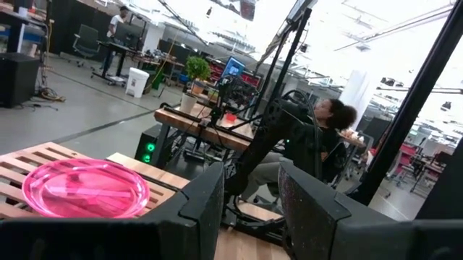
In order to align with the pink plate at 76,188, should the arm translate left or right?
Looks like left.

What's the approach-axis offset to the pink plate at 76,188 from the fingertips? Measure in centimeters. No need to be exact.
19 cm.

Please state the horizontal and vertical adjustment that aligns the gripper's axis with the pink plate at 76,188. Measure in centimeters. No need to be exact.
Shift 24 cm to the left and 13 cm down.

